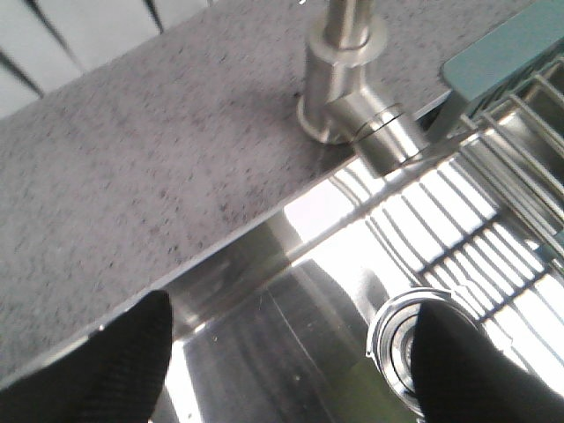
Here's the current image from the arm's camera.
Looking at this photo, what's the depth of the counter at (131, 159)? Report lengths in metres. ~0.318 meters
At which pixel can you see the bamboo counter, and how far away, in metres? I don't see any bamboo counter in this image.
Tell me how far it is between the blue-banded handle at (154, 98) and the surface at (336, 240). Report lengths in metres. This image doesn't seem to have a blue-banded handle in it.
How much is the distance from the surface at (164, 212) to the surface at (493, 36)? Report lengths in metres. ~0.277 meters
Estimate the real-world distance between the surface at (552, 201) and the surface at (470, 32). Report lengths in metres. ~0.150 meters
